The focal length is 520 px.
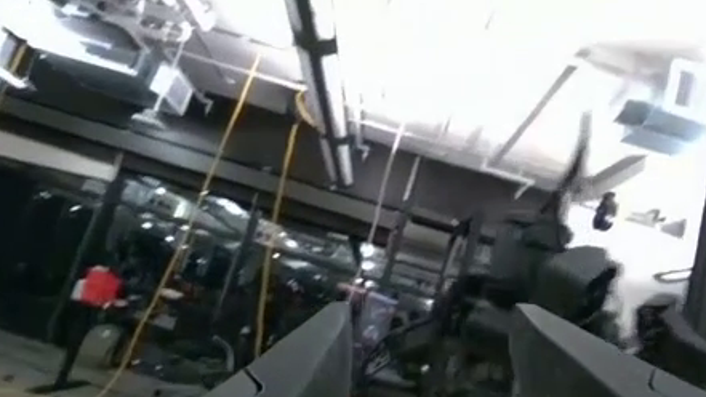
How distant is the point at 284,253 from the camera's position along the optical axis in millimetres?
4925

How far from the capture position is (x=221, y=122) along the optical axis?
5.312m

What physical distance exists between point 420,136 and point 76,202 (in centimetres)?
336.1

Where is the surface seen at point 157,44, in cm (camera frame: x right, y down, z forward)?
(-157.0, -124.1, 441.4)

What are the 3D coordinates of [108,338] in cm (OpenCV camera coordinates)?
(-217.7, 125.5, 468.7)

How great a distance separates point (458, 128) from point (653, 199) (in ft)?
6.019

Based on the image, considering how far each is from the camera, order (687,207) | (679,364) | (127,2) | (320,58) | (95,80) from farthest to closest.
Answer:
(95,80)
(687,207)
(127,2)
(320,58)
(679,364)

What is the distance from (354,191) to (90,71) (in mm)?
2601

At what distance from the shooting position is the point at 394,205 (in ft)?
16.996

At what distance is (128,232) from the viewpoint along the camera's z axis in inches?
198.54

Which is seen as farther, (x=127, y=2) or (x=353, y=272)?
(x=353, y=272)

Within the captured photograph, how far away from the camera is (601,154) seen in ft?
13.715

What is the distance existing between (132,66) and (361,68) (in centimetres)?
190.9

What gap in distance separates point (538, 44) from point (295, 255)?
286.5 centimetres

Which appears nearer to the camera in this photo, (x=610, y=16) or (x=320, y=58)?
(x=320, y=58)

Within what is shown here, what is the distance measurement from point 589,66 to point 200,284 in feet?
12.042

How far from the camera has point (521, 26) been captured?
300.5cm

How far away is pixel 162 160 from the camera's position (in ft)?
17.103

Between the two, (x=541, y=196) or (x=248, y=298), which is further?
(x=541, y=196)

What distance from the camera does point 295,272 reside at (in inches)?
191.73

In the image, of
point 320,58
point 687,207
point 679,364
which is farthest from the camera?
point 687,207

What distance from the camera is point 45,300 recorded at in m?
4.932

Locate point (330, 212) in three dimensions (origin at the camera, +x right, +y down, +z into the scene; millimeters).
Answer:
(-207, 138, 5040)
